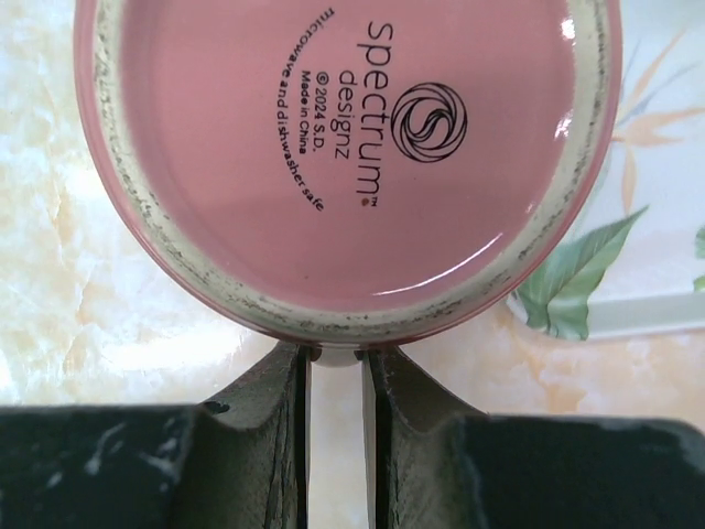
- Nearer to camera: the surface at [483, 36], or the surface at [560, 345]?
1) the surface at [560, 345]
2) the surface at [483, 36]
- 2) the surface at [483, 36]
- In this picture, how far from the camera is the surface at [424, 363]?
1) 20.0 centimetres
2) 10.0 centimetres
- 1) 20.0 centimetres
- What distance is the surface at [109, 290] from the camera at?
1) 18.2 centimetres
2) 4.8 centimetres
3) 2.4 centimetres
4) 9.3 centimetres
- 1) 18.2 centimetres
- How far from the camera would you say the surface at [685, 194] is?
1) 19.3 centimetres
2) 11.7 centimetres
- 1) 19.3 centimetres
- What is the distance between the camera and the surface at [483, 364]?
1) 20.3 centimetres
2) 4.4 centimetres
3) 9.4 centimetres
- 1) 20.3 centimetres
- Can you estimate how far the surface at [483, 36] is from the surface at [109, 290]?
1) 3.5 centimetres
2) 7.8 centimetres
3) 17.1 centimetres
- 3) 17.1 centimetres
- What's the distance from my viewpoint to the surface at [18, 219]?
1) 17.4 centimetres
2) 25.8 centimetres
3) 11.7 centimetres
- 1) 17.4 centimetres
